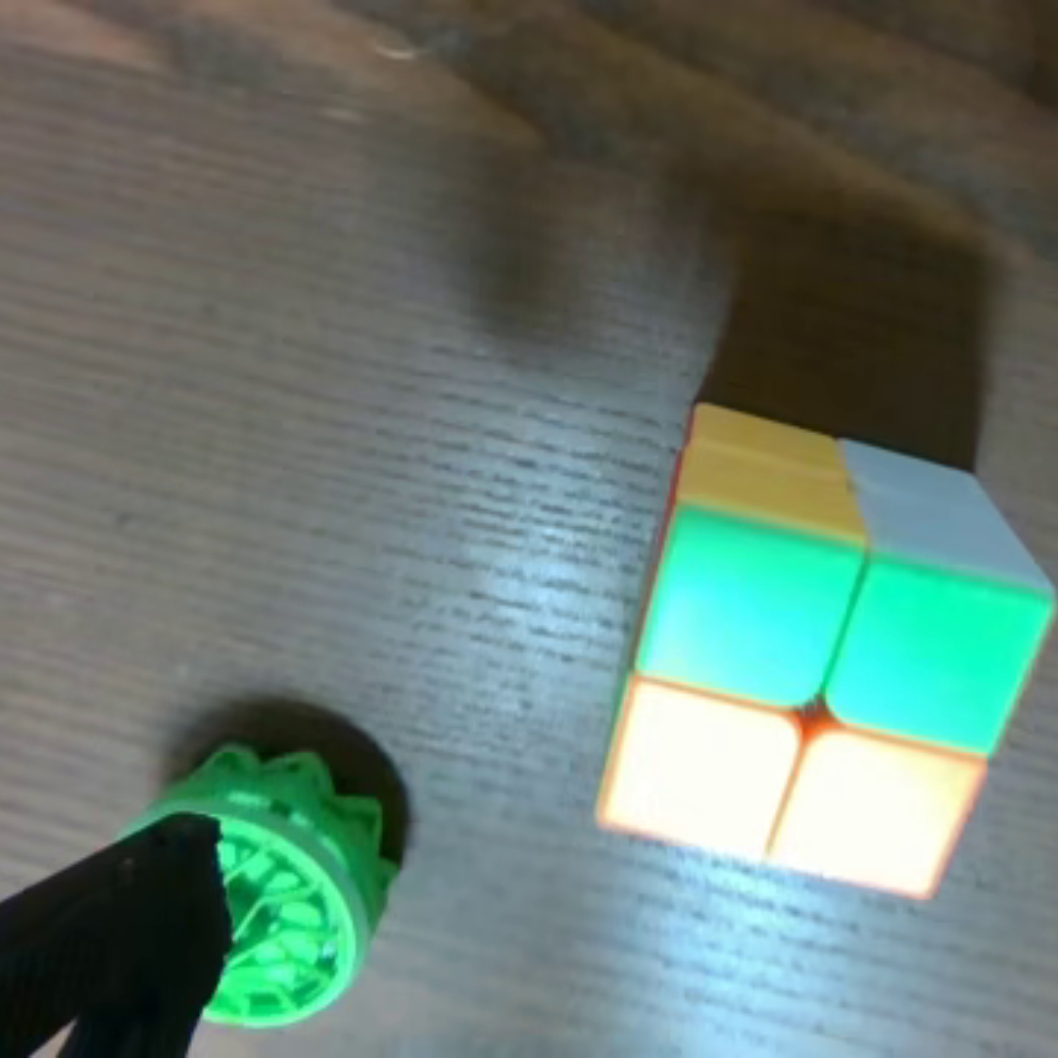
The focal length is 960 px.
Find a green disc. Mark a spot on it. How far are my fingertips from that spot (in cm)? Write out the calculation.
Where the fingertips would meet: at (656, 867), depth ≈ 9.5 cm
Green disc: at (310, 877), depth ≈ 17.3 cm
Forward = object depth - fingertip depth = 17.3 - 9.5 = 7.8 cm
Right of the fingertips ≈ -6.4 cm
Down from the fingertips ≈ 2.9 cm
Total distance = √(forward² + right² + down²) = √(7.8² + (-6.4)² + 2.9²) = 10.5 cm
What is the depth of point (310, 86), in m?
0.145
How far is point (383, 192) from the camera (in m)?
0.150
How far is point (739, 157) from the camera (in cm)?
14.6
